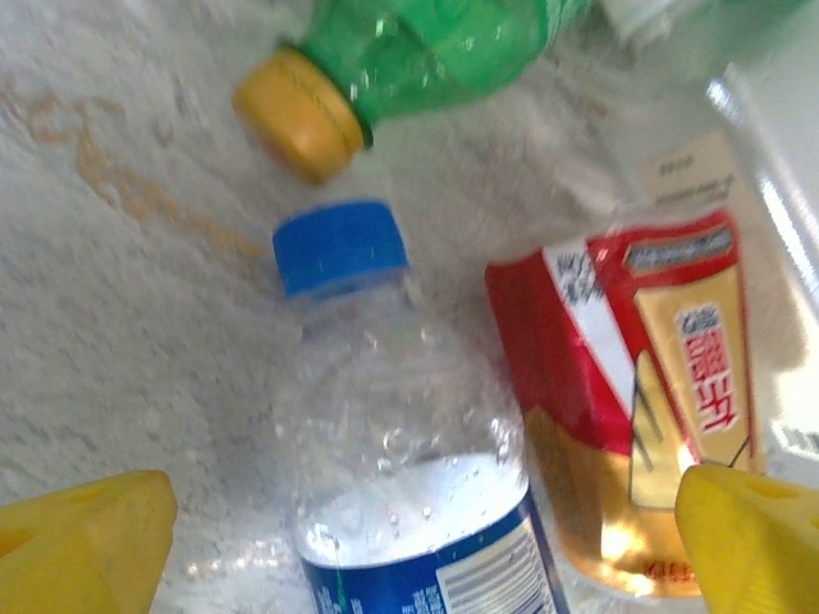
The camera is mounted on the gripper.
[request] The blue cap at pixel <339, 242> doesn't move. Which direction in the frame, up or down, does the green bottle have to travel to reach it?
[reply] down
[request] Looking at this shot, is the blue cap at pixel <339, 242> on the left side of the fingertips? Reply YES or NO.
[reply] YES
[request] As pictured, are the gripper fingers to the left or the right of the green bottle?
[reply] right
